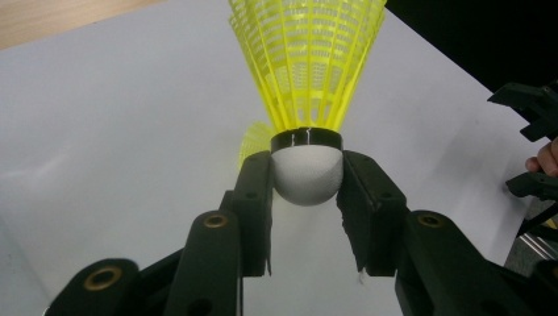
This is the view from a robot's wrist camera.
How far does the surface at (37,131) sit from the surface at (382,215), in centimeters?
Close to 29.9 cm.
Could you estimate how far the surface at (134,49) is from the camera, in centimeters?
Roughly 31.1 cm.
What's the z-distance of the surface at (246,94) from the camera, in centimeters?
The surface at (246,94) sits about 32.4 cm away.
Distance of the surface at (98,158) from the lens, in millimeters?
The depth is 252 mm.
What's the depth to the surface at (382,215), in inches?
It's roughly 2.9 in from the lens.
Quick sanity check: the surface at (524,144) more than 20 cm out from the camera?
Yes
